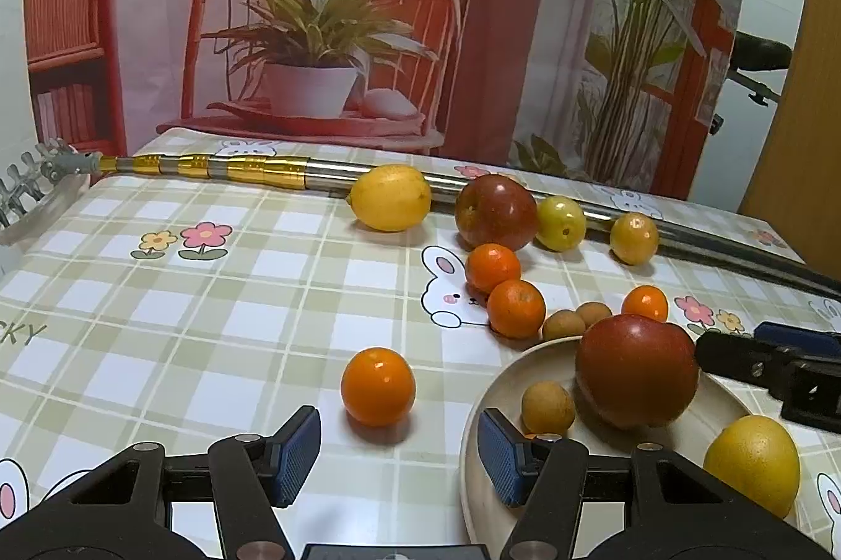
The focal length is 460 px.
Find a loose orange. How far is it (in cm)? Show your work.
Pixel: (378, 385)
Opposite edges: (378, 347), (378, 429)
Apparent span = 429 − 347 = 82 px
True span ≈ 3.8 cm
Distance from the camera = focal length × true span / apparent span = 460 × 3.8 / 82 = 21.3 cm
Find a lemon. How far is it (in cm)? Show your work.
Pixel: (391, 198)
Opposite edges: (348, 198), (431, 198)
Apparent span = 431 − 348 = 83 px
True span ≈ 6.4 cm
Distance from the camera = focal length × true span / apparent span = 460 × 6.4 / 83 = 35.5 cm
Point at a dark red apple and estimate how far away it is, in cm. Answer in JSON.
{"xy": [497, 212], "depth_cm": 32.8}
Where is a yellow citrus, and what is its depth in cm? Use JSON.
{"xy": [753, 465], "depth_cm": 16.0}
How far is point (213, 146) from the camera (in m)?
0.498
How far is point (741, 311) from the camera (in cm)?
34.8
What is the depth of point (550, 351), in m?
0.242
